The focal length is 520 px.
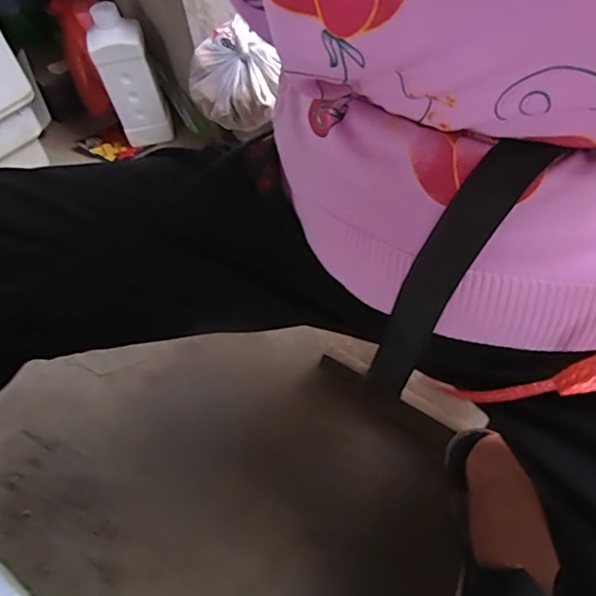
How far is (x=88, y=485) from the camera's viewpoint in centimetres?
58.8

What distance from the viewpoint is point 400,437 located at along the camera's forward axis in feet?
1.823

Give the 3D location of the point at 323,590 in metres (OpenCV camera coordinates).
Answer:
(0.028, 0.273, 0.514)

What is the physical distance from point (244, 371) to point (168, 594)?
0.733ft

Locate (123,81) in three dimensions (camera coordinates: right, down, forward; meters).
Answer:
(-0.248, -0.318, 0.747)

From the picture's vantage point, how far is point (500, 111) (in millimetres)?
200

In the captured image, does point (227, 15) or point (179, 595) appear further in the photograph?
point (227, 15)

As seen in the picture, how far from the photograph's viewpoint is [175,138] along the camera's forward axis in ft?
2.801

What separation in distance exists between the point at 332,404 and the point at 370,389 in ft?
0.149

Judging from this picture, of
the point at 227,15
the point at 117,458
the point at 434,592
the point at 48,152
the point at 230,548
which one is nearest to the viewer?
the point at 434,592

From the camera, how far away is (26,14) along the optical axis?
76.1 centimetres

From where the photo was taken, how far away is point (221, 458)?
587mm

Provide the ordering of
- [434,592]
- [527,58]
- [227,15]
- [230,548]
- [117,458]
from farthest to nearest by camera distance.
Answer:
[227,15] → [117,458] → [230,548] → [434,592] → [527,58]

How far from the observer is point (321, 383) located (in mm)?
595

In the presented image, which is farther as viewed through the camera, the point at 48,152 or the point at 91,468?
the point at 48,152

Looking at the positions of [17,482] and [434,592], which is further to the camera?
[17,482]

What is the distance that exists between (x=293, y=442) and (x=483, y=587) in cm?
22.6

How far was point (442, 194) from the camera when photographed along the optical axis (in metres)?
0.232

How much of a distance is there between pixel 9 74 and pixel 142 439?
0.590 metres

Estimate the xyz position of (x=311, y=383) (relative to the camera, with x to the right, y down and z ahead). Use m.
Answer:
(0.020, 0.094, 0.599)

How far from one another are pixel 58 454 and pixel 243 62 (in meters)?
0.520

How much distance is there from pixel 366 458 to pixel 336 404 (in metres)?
0.064

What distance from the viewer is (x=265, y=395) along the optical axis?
607 mm
